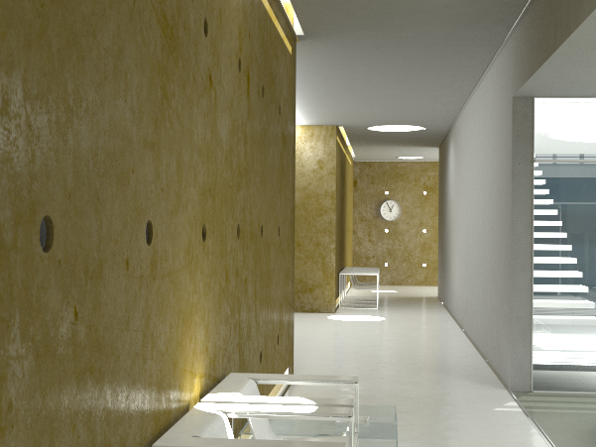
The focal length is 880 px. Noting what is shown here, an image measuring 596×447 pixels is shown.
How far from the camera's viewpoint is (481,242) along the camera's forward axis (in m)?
10.6

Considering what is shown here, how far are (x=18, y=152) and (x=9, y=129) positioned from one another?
72mm

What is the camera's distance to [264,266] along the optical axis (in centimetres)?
641

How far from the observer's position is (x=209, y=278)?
443 centimetres

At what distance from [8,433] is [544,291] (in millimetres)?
6672

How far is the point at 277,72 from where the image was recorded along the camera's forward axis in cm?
708

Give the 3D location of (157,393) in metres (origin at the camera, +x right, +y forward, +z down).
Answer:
(-0.55, 3.42, 0.66)

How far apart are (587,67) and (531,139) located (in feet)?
4.92

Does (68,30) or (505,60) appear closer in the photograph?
(68,30)

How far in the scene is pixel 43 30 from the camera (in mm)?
2263

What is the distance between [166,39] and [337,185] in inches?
492

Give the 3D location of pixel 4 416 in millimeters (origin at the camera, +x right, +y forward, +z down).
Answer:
(-685, 2047, 451)

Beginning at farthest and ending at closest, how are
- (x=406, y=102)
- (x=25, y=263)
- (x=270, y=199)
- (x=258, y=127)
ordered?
1. (x=406, y=102)
2. (x=270, y=199)
3. (x=258, y=127)
4. (x=25, y=263)

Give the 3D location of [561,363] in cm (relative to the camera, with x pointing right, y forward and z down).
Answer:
(241, 804, 128)

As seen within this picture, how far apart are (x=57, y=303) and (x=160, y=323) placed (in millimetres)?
1107

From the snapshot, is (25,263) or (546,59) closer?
(25,263)

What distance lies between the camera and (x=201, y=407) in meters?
3.92

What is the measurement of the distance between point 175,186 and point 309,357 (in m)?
6.64

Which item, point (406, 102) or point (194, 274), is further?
point (406, 102)

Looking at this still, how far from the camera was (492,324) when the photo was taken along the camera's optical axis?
9.47 meters

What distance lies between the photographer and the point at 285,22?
7.60 m

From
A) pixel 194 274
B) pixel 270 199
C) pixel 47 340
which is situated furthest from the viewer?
pixel 270 199

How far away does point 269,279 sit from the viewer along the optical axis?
21.9 ft
